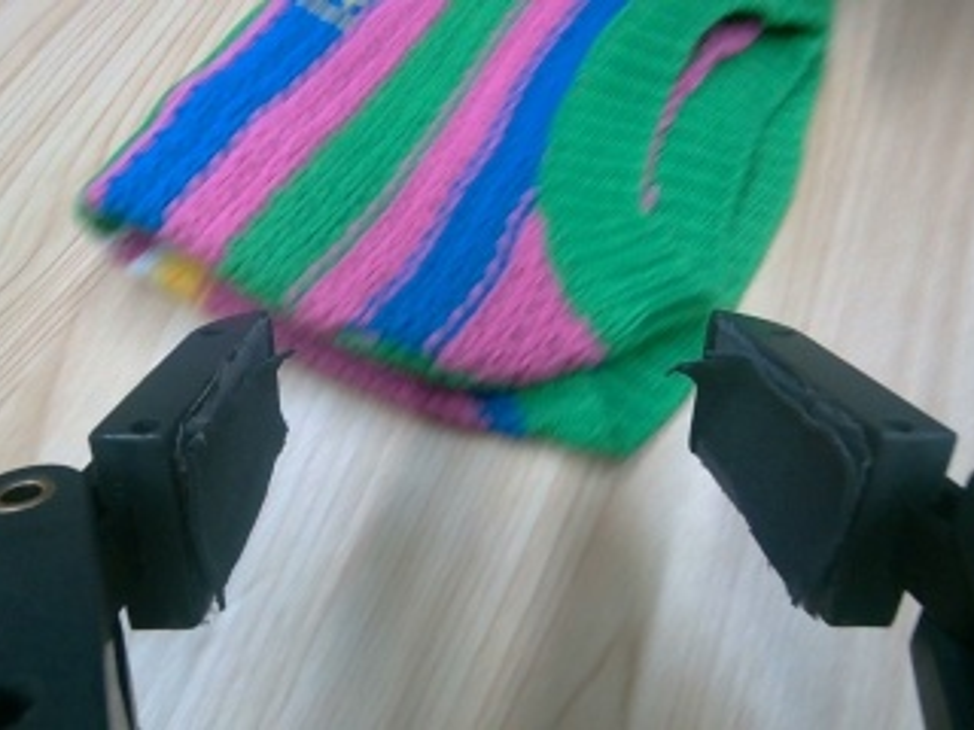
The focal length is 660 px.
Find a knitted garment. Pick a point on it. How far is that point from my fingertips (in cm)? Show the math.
Where the fingertips would meet: pixel (497, 409), depth ≈ 11.4 cm
Knitted garment: pixel (476, 177), depth ≈ 14.4 cm
Forward = object depth - fingertip depth = 14.4 - 11.4 = 3.0 cm
Right of the fingertips ≈ -0.2 cm
Down from the fingertips ≈ -4.8 cm
Distance = √(forward² + right² + down²) = √(3.0² + (-0.2)² + (-4.8)²) = 5.7 cm
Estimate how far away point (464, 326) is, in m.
0.13
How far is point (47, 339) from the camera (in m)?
0.15
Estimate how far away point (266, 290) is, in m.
0.13
